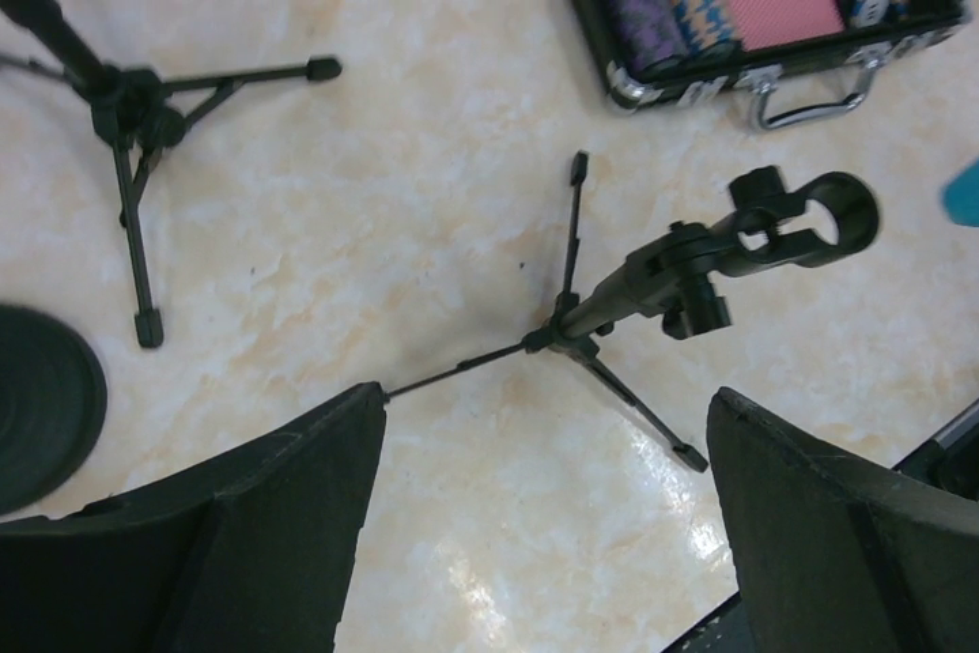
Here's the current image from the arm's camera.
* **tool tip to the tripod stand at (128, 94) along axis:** 17.8 cm.
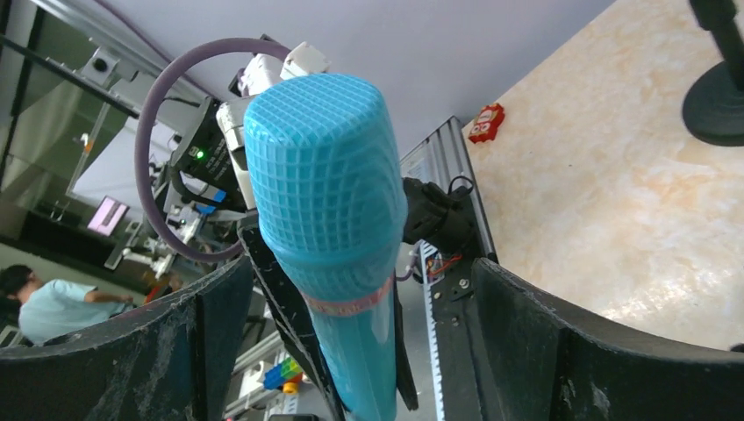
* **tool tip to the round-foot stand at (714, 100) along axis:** 24.7 cm.
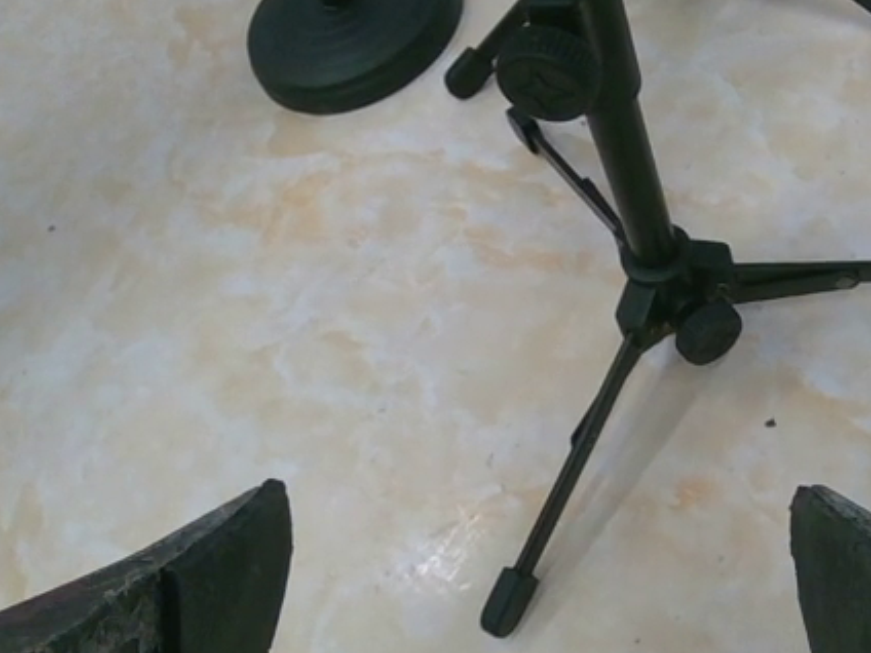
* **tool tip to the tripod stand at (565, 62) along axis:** 8.8 cm.
